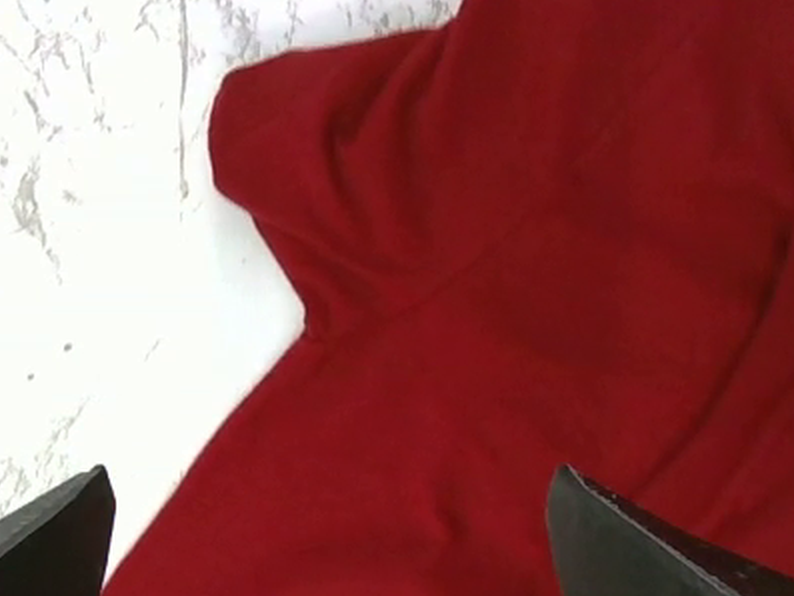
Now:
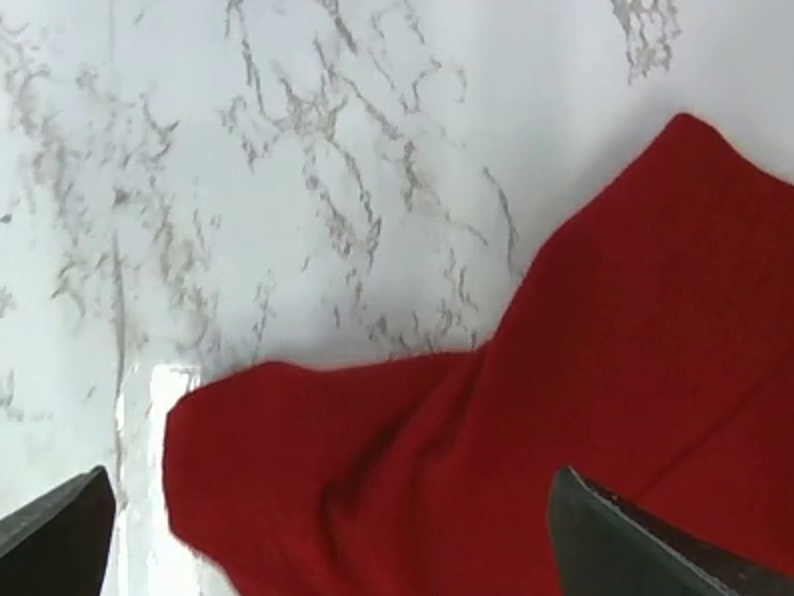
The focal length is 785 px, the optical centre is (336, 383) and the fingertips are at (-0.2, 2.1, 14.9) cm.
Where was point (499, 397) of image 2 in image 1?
[466, 54]
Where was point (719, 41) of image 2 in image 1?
out of view
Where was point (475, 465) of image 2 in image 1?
[451, 117]
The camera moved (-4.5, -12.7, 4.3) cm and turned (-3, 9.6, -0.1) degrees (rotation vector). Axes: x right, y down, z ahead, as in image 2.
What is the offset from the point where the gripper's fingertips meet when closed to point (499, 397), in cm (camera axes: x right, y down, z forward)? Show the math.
Same point in image 1: (466, 54)
Lens distortion: small
Without the rotation = (466, 54) rotated by (3, -9.6, 0.1) degrees = (335, 10)
Shift in y = 10 - 397 = -387 px
Pixels from centre = 10 - 383 = -373 px
Depth = (focal length × move down - pixels from centre × move ahead) / shift = (785 × (-12.7) - (-373) × 4.3) / (-387) = (-9969.5 - (-1603.9)) / (-387) = -8365.6 / (-387) = 21.6 cm
Right of the camera = (x - centre x) × depth / focal length = (499 - 336) × 21.6 / 785 = 4.5 cm
Down from the camera = (y - centre y) × depth / focal length = (397 - 383) × 21.6 / 785 = 0.4 cm
From the fingertips = (right, down, depth) - fingertips = (4.5, 0.4, 21.6) - (-0.2, 2.1, 14.9) = (4.7, -1.7, 6.7) cm
Between the fingers? no
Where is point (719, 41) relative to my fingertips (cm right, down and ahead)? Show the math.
Same point in image 1: out of view, so can't triangulate
Estimated depth ≈ 21.0 cm
Right of the camera ≈ 10.4 cm
Down from the camera ≈ -9.3 cm
From the fingertips = (right, down, depth) - fingertips = (10.4, -9.3, 21.0) - (-0.2, 2.1, 14.9) = (10.6, -11.4, 6.1) cm
Between the fingers? no
